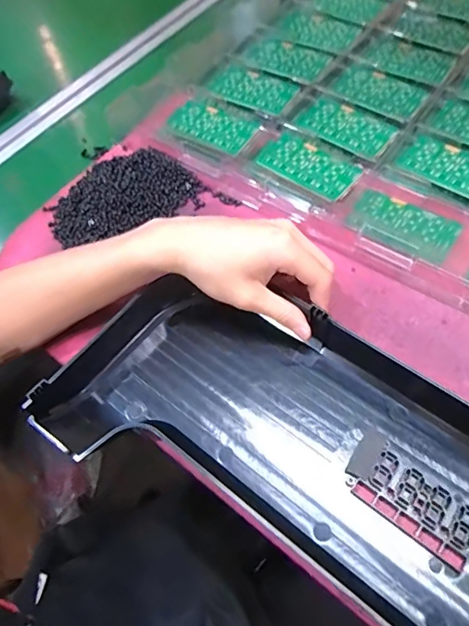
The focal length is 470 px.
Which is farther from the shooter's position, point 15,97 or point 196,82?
point 15,97

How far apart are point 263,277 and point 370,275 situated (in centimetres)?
12.4

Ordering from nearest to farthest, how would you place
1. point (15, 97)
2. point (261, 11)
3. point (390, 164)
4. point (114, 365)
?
1. point (114, 365)
2. point (390, 164)
3. point (15, 97)
4. point (261, 11)

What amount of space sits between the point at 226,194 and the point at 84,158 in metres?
0.179

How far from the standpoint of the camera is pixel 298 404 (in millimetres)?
353

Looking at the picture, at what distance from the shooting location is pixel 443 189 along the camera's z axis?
43.4cm

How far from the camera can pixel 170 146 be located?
0.484 meters

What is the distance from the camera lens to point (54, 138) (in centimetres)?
55.3

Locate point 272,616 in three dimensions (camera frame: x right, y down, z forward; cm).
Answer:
(3.6, 28.3, 43.8)

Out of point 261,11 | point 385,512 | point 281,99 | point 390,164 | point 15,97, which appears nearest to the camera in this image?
point 385,512

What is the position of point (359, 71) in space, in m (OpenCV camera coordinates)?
(0.139, -0.267, 0.520)

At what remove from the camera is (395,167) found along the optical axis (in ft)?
1.456

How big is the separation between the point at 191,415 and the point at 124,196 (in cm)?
23.1

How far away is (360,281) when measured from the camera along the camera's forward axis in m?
0.405

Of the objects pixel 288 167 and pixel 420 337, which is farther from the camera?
pixel 288 167

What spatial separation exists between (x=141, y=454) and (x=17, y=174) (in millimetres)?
769

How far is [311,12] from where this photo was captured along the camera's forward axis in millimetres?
591

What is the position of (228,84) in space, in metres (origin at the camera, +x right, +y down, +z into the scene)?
(-0.007, -0.255, 0.521)

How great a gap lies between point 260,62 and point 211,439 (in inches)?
16.90

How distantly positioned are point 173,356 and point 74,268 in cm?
10.3

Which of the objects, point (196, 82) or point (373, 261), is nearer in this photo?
point (373, 261)

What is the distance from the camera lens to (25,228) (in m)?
0.467

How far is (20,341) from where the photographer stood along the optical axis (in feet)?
1.218
